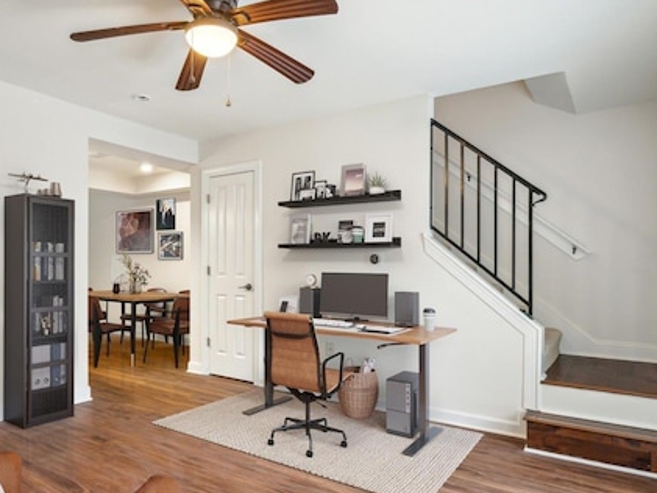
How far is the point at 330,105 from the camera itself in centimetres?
436

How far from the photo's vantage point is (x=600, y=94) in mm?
4214

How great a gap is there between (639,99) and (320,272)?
118 inches

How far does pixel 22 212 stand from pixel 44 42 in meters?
1.25

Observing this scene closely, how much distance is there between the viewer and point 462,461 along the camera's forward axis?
312 cm

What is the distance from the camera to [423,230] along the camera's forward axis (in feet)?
13.4

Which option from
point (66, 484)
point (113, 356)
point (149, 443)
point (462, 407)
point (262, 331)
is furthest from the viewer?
point (113, 356)

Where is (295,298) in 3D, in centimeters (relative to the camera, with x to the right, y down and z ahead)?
(-32, 50, 457)

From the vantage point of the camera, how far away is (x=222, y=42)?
2.48m

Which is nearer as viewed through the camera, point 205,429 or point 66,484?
point 66,484

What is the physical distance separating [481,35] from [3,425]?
14.2 ft

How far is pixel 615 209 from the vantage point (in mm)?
4564

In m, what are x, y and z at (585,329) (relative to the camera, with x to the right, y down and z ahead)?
(2.32, 0.77, 4.66)

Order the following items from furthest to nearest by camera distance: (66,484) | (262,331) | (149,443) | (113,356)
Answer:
1. (113,356)
2. (262,331)
3. (149,443)
4. (66,484)

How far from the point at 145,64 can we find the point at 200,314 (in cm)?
276

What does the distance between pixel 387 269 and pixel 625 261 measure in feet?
6.79

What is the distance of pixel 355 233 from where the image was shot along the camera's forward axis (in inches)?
170

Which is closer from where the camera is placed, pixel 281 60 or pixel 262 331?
pixel 281 60

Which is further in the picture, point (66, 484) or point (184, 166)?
point (184, 166)

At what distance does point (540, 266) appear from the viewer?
15.9ft

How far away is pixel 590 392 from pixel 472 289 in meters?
1.03

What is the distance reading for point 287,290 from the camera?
475 cm

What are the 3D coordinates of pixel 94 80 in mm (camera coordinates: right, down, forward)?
(-1797, -1268, 3677)
